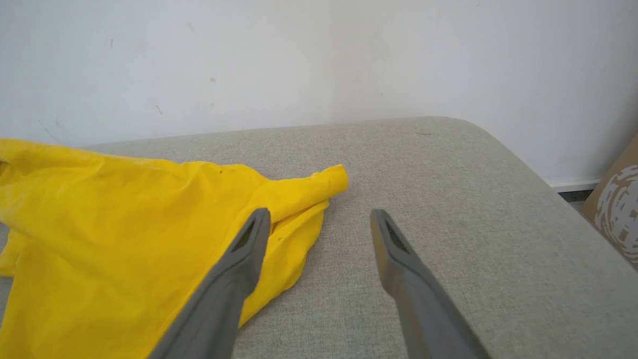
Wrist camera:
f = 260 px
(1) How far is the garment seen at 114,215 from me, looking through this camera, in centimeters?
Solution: 20.8
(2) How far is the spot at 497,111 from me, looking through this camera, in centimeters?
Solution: 53.9
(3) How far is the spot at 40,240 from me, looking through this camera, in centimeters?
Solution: 19.1
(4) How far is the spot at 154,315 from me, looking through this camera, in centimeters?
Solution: 16.4
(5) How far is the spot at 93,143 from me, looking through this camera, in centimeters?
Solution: 56.1
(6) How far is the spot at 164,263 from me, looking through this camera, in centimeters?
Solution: 19.1
